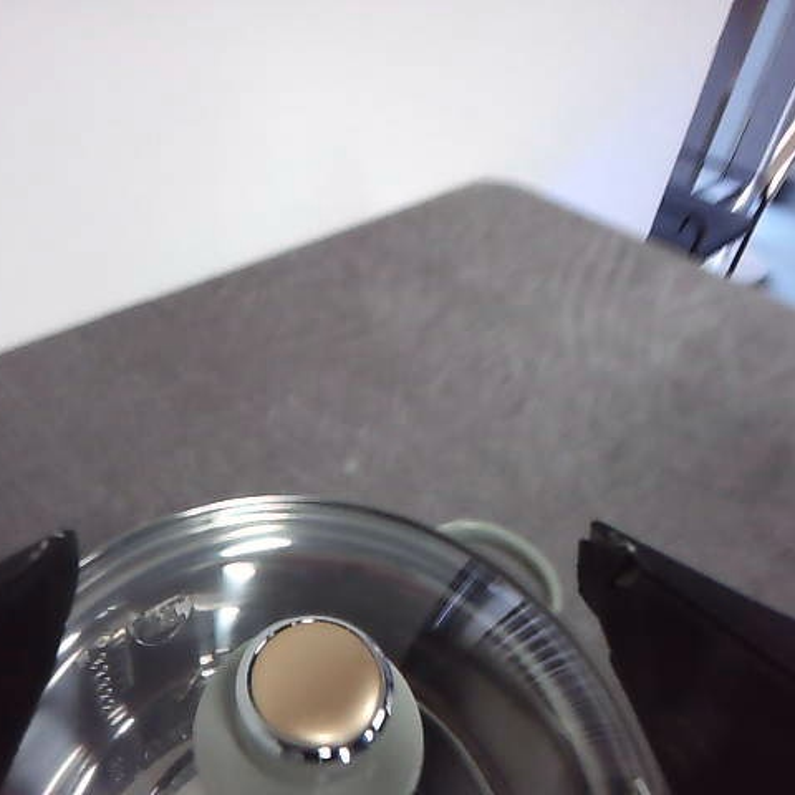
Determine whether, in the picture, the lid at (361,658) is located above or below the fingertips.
below
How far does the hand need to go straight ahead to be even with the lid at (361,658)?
77 mm
